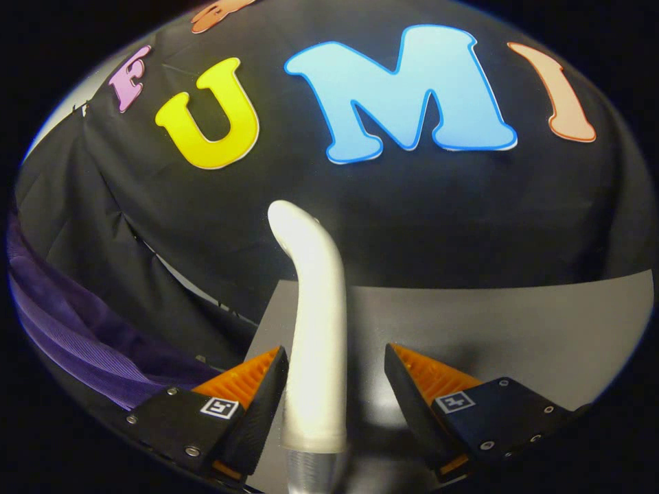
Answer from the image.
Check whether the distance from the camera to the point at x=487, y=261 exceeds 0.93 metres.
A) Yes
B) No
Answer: B
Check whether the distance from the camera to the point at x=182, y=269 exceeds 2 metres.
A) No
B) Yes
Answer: A
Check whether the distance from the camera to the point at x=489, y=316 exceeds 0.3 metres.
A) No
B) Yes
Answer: A
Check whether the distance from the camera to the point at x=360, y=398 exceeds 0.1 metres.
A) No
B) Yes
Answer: B
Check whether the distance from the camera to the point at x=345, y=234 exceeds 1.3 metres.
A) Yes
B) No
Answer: B
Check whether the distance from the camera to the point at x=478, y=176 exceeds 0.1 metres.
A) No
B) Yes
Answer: B
